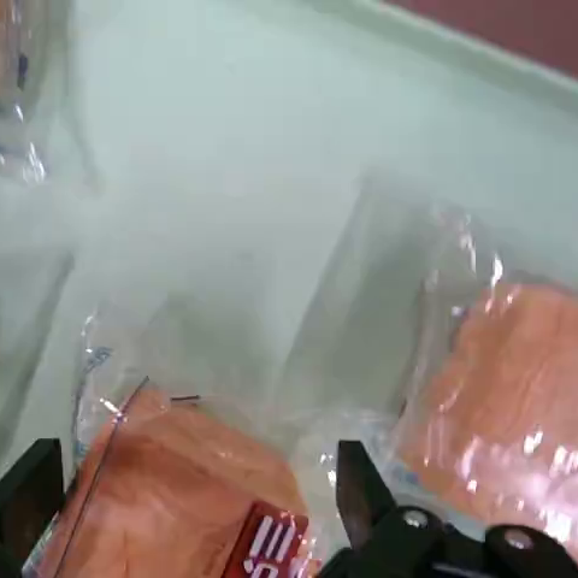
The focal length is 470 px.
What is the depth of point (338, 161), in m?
0.174
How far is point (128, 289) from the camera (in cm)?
18.4
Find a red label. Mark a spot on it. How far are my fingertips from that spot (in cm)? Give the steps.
Where the fingertips would meet: pixel (202, 447), depth ≈ 15.6 cm
Red label: pixel (269, 542), depth ≈ 13.0 cm
Ahead = object depth - fingertip depth = 13.0 - 15.6 = -2.6 cm
Right of the fingertips ≈ 2.0 cm
Down from the fingertips ≈ 1.9 cm
Distance = √(ahead² + right² + down²) = √((-2.6)² + 2.0² + 1.9²) = 3.8 cm
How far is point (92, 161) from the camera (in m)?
0.180
